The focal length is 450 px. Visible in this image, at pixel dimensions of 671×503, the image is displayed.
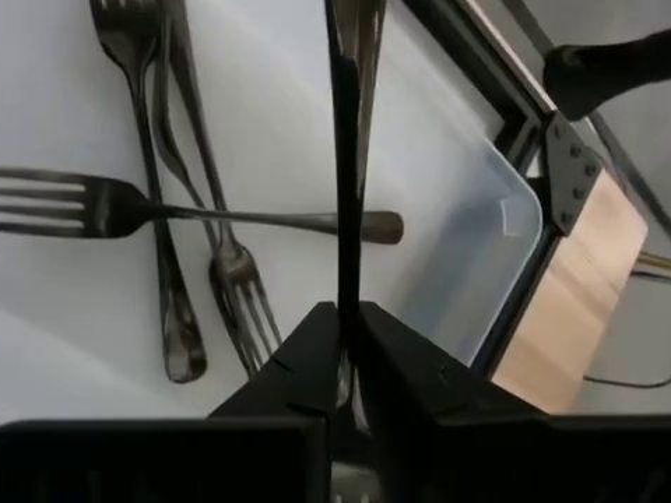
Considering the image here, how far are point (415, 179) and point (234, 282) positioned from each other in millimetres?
119

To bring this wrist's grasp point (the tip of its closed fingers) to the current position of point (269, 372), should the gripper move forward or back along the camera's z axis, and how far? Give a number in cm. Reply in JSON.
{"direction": "back", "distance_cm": 3.9}

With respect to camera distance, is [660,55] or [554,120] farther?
[660,55]

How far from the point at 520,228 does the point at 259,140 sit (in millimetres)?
158

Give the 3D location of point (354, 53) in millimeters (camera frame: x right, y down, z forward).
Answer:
(4, -40, 92)

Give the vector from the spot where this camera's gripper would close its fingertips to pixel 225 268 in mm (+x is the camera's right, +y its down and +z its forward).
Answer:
(-57, -10, 102)

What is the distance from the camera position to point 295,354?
0.253ft

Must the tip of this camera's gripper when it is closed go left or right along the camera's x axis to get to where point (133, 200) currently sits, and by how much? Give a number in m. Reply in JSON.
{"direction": "left", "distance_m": 0.092}

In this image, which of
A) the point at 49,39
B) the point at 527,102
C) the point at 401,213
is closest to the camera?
the point at 49,39

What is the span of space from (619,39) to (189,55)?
198.9 centimetres

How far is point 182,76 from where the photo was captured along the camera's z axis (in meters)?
0.201

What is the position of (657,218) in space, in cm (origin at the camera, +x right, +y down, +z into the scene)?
(130.1, -13.3, 188.3)

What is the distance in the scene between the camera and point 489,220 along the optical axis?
280 mm

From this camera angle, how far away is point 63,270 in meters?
0.185

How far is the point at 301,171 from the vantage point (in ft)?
0.756

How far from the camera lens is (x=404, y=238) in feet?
0.852

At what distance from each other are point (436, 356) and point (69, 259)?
168mm

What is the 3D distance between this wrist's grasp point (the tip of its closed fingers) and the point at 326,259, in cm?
12.9

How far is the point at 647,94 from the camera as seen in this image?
1825mm

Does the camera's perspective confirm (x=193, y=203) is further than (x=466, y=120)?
No

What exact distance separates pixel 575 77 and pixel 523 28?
232 mm

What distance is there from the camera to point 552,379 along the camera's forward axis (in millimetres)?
317

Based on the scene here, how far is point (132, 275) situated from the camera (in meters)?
0.197

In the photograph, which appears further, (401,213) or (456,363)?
(401,213)

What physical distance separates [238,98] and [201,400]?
145 mm

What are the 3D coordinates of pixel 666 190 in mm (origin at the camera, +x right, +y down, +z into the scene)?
(1349, -249, 1903)

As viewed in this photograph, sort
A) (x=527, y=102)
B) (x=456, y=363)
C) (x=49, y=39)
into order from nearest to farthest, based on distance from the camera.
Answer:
(x=456, y=363), (x=49, y=39), (x=527, y=102)
